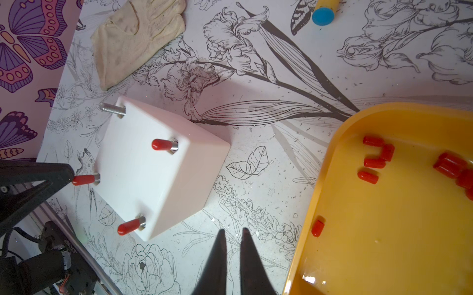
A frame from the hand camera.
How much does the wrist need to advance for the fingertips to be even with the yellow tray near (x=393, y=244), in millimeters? ~55 mm.
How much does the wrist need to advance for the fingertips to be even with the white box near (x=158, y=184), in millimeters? ~64 mm.
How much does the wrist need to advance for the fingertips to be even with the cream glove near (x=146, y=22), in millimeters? ~318 mm.
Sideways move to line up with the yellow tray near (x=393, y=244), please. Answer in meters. 0.173 m right.
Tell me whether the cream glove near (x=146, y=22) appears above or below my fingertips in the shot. Above.
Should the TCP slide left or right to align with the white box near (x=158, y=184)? Left.
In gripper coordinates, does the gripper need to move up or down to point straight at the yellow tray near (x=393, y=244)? Down.
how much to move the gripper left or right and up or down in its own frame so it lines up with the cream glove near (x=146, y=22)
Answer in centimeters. 16.5 cm left, then 14.0 cm up.
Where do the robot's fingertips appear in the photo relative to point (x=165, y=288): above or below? Above.
